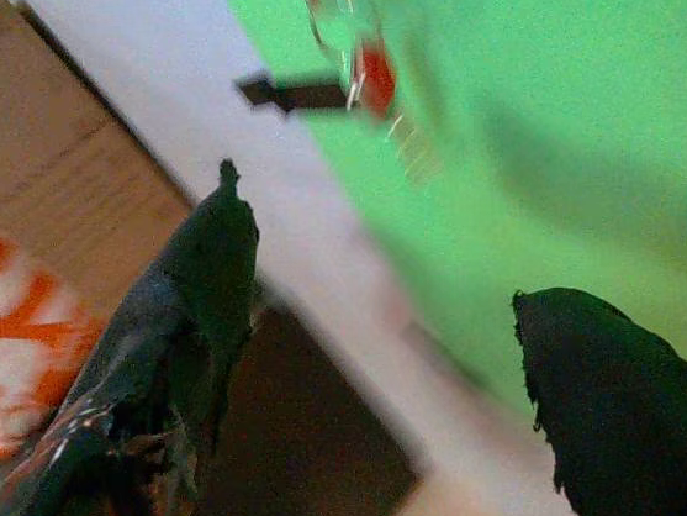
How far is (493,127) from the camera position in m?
0.152

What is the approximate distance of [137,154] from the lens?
21.72 inches

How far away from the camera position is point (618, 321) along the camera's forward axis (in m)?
0.081

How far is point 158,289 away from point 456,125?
12.1 centimetres

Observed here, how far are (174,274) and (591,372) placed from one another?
0.064 meters

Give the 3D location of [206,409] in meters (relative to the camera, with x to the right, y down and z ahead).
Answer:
(-0.018, 0.020, 0.067)

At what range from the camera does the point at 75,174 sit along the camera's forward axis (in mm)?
530

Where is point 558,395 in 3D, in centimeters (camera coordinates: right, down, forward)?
(3.5, 2.3, 8.2)

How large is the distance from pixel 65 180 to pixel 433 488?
74.7 centimetres

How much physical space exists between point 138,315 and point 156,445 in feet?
0.054

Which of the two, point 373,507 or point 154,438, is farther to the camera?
point 373,507

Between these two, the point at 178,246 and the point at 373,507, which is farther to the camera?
the point at 373,507

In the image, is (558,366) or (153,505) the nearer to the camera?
(153,505)

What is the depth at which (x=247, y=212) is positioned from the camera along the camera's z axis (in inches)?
3.60

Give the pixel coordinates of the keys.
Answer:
[365, 64]

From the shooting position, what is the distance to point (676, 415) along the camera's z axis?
0.065 m

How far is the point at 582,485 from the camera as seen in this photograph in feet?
0.245

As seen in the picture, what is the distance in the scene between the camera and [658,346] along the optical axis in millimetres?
75
